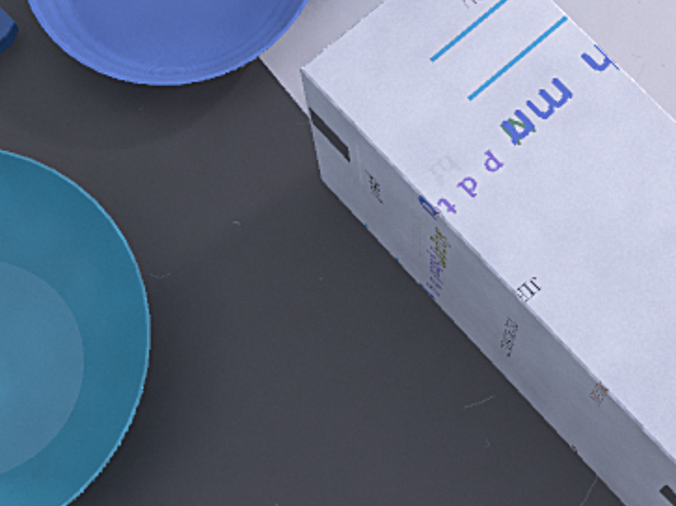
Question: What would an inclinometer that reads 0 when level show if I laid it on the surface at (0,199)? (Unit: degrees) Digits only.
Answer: 47

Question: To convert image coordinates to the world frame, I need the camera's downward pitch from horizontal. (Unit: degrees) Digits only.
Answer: 72

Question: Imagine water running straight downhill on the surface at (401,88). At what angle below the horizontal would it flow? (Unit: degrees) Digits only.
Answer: 0

